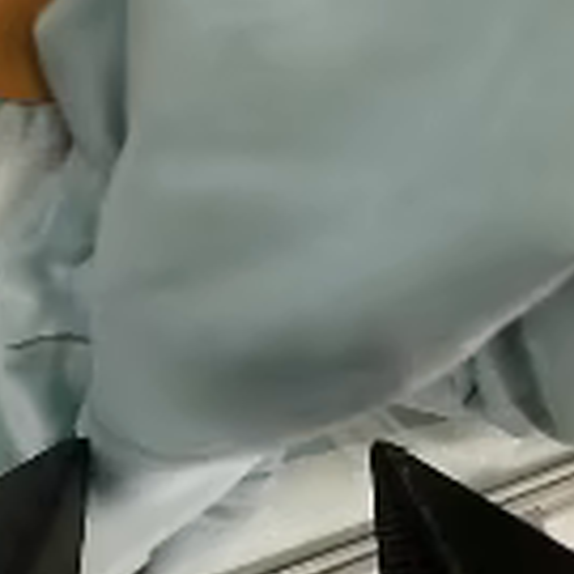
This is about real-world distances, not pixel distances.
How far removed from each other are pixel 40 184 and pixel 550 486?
1.046 ft

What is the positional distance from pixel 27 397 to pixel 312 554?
0.155 metres

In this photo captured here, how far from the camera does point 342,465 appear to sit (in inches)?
12.91

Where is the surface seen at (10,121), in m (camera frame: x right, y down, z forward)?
(-0.050, -0.030, 0.185)

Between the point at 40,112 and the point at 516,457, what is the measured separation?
0.929 ft

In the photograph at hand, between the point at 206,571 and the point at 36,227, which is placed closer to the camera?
the point at 36,227

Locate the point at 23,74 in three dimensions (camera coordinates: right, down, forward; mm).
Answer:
(-47, -38, 182)

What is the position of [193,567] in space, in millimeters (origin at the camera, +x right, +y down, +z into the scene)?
(-28, 85, 305)

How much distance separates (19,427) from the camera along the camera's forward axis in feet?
0.750

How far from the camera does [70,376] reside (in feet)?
0.755

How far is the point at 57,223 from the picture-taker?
20.4 centimetres

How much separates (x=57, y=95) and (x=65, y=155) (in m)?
0.014

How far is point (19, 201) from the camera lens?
195mm

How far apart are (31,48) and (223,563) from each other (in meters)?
0.190

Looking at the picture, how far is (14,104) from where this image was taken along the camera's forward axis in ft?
0.603

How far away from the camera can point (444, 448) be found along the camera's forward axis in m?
0.368

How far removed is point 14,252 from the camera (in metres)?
0.201

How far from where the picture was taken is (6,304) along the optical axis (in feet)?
0.680

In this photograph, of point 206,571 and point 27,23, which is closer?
point 27,23
